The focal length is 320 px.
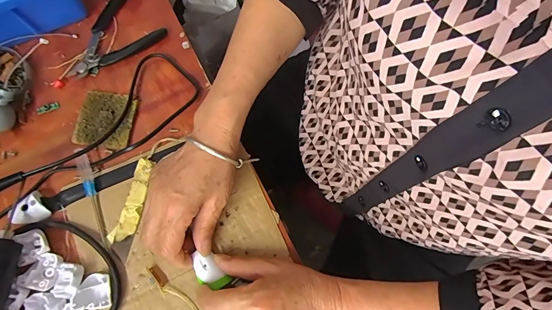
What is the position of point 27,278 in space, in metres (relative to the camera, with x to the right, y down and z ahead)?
(-0.239, 0.119, 0.309)

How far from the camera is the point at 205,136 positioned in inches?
11.68

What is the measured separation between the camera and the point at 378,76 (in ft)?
0.641

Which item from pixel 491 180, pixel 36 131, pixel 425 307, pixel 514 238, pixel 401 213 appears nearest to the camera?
pixel 491 180

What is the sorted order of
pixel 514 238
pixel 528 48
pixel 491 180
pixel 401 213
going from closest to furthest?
1. pixel 528 48
2. pixel 491 180
3. pixel 514 238
4. pixel 401 213

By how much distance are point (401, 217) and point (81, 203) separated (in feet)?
1.084

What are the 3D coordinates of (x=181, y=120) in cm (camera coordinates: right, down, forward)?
(-10.8, -4.0, 36.6)

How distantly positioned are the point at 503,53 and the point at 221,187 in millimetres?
226

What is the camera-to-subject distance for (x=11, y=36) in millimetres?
372

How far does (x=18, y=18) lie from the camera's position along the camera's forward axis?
1.148 ft

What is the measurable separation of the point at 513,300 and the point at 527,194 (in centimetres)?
12.5

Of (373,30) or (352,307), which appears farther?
(352,307)

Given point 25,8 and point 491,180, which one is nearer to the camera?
point 491,180

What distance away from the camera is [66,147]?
0.361 metres

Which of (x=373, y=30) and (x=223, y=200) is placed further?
(x=223, y=200)

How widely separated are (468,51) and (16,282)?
1.347ft

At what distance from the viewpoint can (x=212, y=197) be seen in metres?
0.292

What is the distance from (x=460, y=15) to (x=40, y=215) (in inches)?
15.60

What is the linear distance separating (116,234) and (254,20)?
0.256m

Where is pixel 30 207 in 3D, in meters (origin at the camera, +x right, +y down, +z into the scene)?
(-0.249, 0.054, 0.325)

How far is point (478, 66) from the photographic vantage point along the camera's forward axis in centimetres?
15.2

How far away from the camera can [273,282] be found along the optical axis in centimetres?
27.2

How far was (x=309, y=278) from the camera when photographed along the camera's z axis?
0.934 ft
